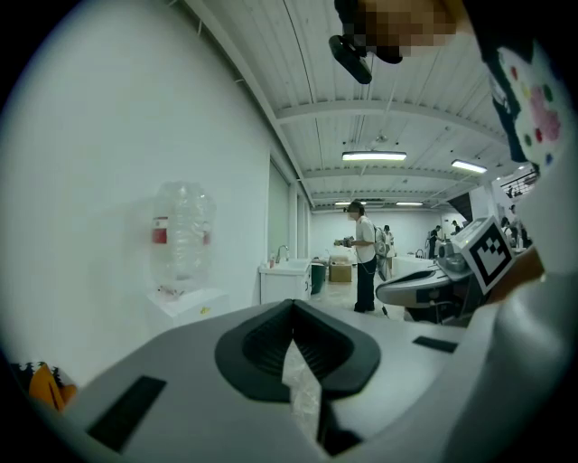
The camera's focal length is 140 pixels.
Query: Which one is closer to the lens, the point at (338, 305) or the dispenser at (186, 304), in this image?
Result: dispenser at (186, 304)
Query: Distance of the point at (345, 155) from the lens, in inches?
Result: 81.5
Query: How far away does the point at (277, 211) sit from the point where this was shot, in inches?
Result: 100.6
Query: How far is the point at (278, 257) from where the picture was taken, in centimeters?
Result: 189.9
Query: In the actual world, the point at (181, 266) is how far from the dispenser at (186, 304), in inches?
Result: 5.7
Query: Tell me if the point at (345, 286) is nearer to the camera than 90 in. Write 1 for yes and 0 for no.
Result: 0
